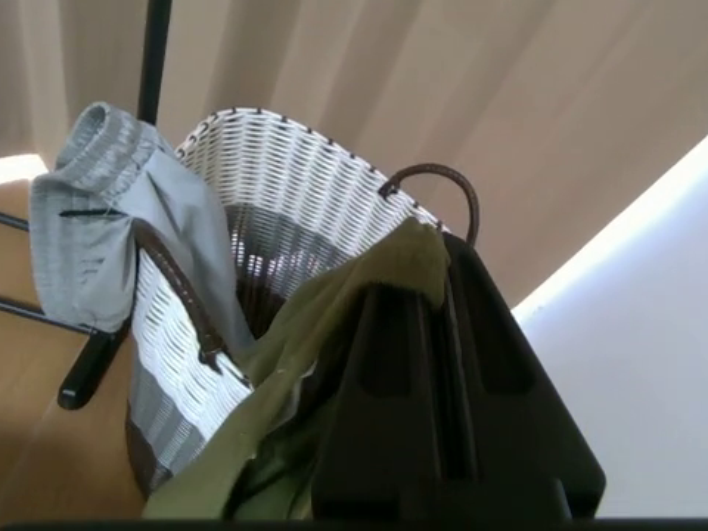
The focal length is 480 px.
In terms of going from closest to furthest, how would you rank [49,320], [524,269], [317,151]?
[317,151] → [49,320] → [524,269]

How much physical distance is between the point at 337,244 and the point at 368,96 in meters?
0.25

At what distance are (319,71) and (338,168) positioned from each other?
0.653ft

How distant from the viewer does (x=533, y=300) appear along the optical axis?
41.73 inches

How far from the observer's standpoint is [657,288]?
0.79 m

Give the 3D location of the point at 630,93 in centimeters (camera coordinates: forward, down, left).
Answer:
(70.2, -26.9, -43.3)

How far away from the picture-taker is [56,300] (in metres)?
0.45

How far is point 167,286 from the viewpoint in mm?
400

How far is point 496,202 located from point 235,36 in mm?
530

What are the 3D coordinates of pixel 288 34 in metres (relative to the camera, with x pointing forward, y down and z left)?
(0.723, -0.348, 0.096)

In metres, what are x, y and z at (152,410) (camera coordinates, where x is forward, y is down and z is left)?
(0.535, 0.159, 0.217)

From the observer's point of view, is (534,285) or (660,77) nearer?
(660,77)

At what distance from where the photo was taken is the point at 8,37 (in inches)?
30.26

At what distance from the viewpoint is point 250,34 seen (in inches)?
28.08

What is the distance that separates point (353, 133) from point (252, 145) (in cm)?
22.3

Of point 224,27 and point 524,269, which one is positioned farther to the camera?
point 524,269

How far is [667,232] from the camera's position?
0.80 meters

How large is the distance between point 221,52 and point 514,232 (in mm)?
623

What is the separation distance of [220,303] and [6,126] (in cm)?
69.9

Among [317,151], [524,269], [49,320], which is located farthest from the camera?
[524,269]

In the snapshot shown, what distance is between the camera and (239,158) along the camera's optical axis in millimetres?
663

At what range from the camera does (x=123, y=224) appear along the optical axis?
1.269 feet

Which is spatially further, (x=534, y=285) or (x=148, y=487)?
(x=534, y=285)
